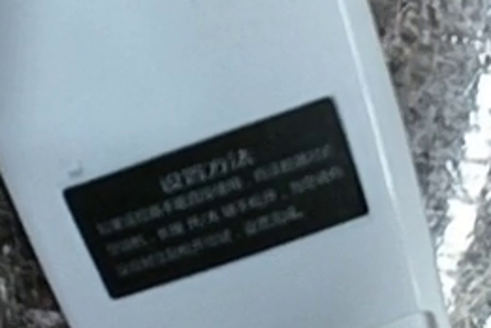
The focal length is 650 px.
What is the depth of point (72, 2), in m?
0.077
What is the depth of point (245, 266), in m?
0.084
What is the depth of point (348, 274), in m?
0.085
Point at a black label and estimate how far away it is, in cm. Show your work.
Location: (260, 187)
Edges: (88, 247), (351, 154)
Size in pixels = sqrt((351 - 88)^2 + (247 - 154)^2) = 279 px
Real size ≈ 3.7 cm
Depth = focal length * real size / size in pixels = 650 * 3.7 / 279 = 8.6 cm
